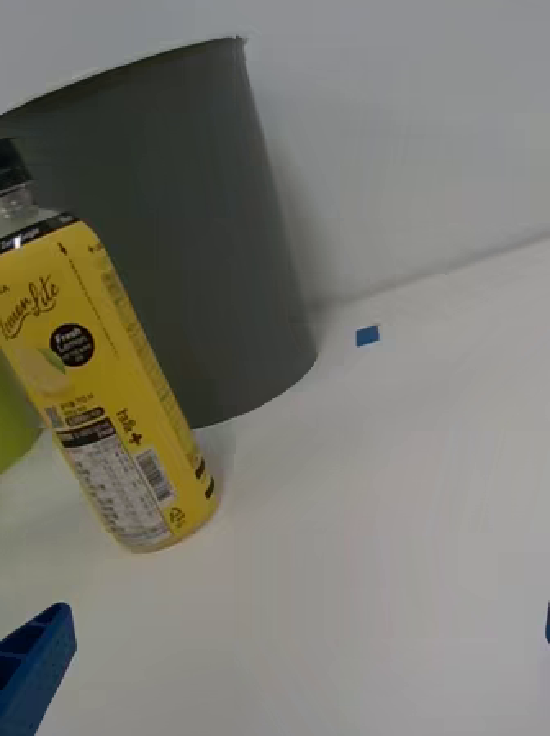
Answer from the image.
yellow bottle pixel: column 94, row 379
pixel of the gray bin: column 167, row 231
the spot at column 508, row 661 distance from viewpoint: 197 millimetres.
